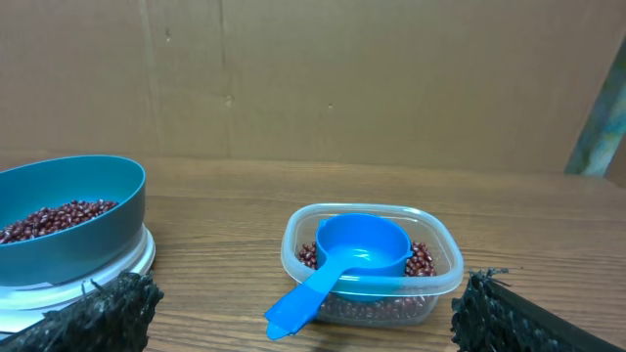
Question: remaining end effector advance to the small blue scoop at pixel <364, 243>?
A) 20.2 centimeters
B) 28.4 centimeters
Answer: A

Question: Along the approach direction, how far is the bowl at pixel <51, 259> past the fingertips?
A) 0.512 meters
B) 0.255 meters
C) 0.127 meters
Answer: C

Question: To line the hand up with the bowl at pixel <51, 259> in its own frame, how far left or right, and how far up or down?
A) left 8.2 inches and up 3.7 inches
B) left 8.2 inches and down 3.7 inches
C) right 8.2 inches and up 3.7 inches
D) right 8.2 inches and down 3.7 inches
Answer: B

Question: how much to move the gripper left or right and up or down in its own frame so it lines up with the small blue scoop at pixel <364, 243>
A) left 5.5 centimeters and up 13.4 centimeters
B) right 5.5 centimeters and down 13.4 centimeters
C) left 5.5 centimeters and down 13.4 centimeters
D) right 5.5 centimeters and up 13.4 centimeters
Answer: B

